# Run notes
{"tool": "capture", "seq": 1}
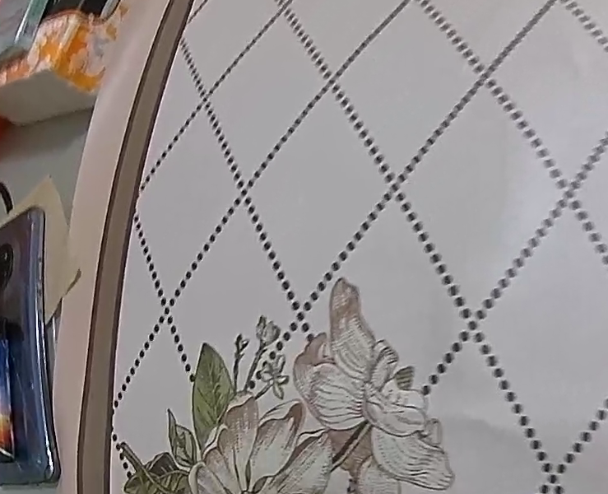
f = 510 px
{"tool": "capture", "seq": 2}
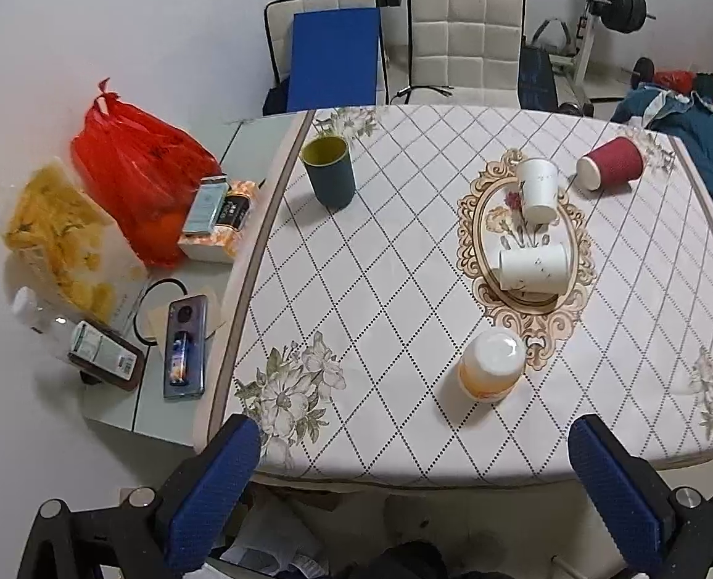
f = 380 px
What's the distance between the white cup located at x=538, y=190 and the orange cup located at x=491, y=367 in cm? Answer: approx. 29.9 cm
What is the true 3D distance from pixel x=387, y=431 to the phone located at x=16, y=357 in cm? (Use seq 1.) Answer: approx. 21.7 cm
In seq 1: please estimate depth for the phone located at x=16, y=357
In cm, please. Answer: approx. 25.6 cm
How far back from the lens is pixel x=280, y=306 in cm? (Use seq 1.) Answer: approx. 20.5 cm
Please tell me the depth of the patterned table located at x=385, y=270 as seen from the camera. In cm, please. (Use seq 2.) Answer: approx. 53.9 cm
